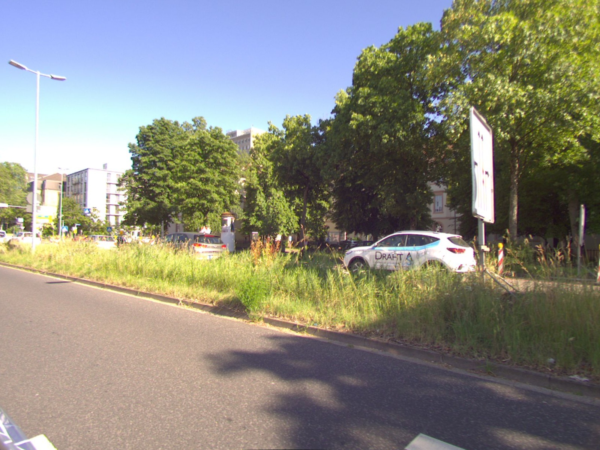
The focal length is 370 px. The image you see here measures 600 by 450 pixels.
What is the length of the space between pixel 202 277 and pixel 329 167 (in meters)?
15.8

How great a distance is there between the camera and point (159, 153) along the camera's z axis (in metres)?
45.7

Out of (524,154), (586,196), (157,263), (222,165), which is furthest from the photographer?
(222,165)

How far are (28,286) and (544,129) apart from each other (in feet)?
72.6

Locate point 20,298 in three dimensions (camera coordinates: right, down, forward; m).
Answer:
(-6.45, 1.65, 8.43)

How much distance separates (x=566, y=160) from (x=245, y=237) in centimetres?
4618

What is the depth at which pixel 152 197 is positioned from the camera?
4562cm

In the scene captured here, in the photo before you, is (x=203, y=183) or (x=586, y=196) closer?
(x=586, y=196)

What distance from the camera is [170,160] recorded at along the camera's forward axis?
4622 cm

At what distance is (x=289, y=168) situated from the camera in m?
26.1

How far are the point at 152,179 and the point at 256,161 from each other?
18.1 meters

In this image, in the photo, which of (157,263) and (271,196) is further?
(271,196)

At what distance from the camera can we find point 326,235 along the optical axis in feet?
119

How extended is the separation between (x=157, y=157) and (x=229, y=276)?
4466cm

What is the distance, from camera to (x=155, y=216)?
45482mm

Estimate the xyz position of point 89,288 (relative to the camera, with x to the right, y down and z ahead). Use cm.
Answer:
(-578, 170, 1008)

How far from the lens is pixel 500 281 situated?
18.9ft

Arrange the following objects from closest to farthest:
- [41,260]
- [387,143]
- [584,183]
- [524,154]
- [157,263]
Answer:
[157,263] < [41,260] < [387,143] < [524,154] < [584,183]

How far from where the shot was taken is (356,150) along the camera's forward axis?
2193 centimetres

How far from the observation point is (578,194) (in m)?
22.9

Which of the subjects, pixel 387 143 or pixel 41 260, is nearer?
pixel 41 260

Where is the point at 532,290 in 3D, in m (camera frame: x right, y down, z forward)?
(3.13, 0.86, 5.14)

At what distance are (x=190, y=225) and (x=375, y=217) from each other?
101 feet
